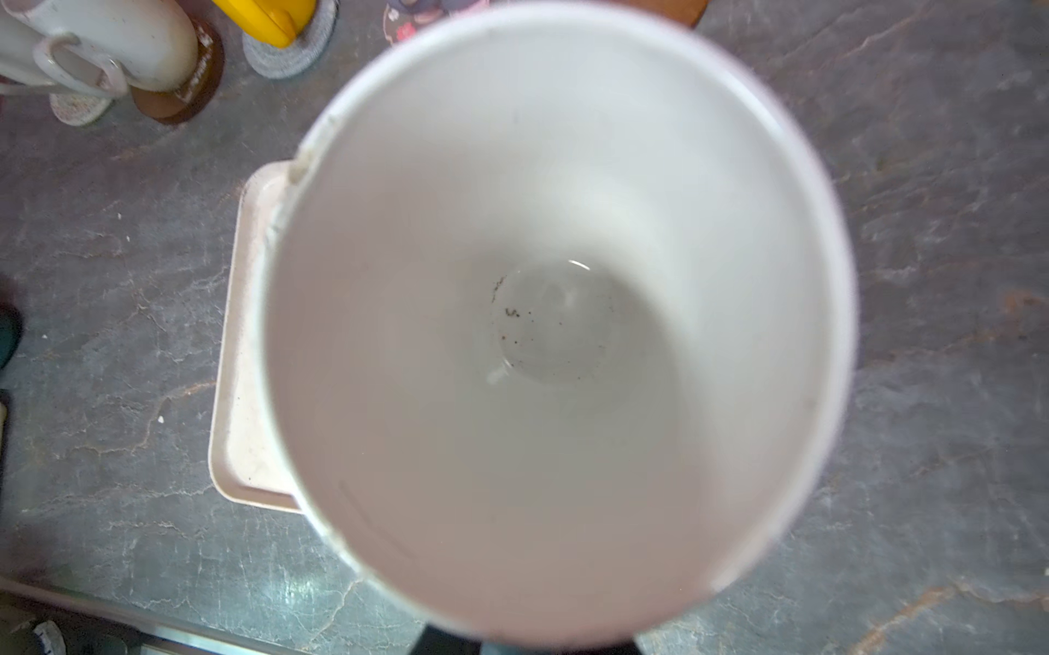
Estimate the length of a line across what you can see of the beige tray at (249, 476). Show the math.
Physical size ≈ 26.0 cm
Edge pixels: (245, 183), (254, 505)
Size in the image = √((254 − 245)² + (505 − 183)²) = 322 px
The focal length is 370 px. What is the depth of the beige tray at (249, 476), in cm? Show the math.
Distance from the camera = focal length × physical size ÷ size in the image = 370 × 26.0 ÷ 322 = 29.9 cm
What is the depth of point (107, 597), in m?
0.33
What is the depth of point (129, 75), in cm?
33.9
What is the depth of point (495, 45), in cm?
4.8
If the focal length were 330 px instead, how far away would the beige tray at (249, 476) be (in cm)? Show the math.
Distance from the camera = focal length × physical size ÷ size in the image = 330 × 26.0 ÷ 322 = 26.6 cm
